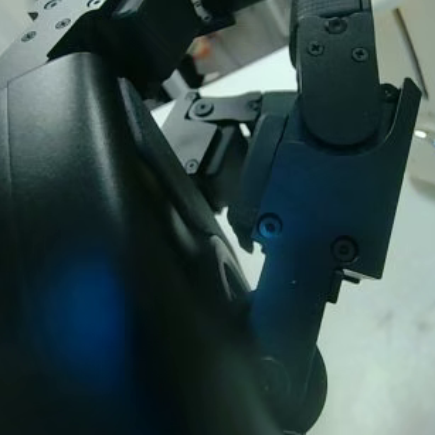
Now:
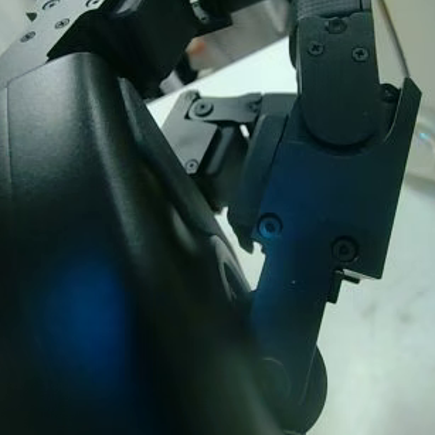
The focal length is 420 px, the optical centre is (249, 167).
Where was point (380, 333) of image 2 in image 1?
[396, 342]
